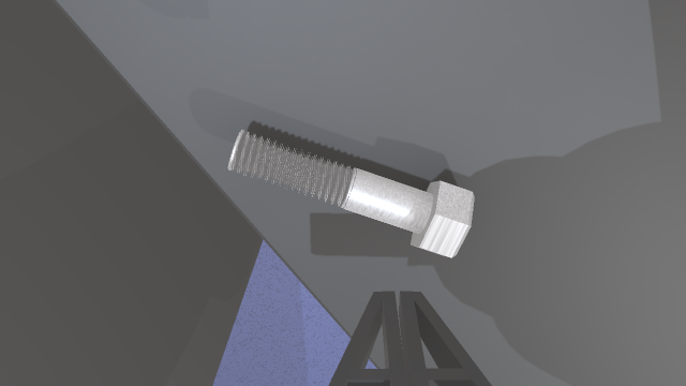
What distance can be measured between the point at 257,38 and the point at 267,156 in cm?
3.1

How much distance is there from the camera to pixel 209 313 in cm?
66.0

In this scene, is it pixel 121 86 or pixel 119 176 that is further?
pixel 121 86

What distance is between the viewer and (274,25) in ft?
0.515

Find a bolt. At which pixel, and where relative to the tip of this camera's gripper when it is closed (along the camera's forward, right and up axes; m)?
(366, 193), offset (0.039, -0.005, 0.022)

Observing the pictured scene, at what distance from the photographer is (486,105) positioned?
163 millimetres

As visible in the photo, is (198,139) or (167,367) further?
(167,367)

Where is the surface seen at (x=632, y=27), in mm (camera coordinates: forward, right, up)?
(152, 72, 41)

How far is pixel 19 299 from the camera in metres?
0.469

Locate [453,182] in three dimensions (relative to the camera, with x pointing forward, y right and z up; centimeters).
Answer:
(17.4, 3.2, 0.3)

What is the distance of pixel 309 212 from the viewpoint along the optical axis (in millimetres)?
181

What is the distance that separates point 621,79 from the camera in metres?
0.158

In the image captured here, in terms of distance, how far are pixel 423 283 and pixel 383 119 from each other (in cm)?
5.6

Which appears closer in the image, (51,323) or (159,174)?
(51,323)

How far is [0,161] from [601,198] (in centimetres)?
51.0

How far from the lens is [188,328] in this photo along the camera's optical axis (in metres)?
0.617

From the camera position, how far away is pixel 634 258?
181 millimetres

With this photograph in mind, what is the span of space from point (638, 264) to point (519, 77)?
0.070m
